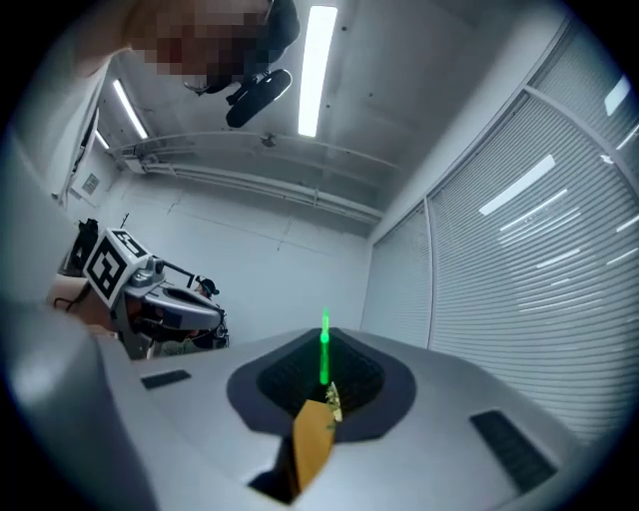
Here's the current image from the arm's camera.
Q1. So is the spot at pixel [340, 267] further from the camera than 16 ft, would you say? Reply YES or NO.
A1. NO.

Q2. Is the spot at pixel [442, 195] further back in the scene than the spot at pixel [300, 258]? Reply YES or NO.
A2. NO.

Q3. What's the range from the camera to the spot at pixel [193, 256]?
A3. Roughly 6.6 ft.

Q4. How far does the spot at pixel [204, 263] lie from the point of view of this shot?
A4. Roughly 6.6 ft.

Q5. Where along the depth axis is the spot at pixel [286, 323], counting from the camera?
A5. Roughly 6.3 ft.

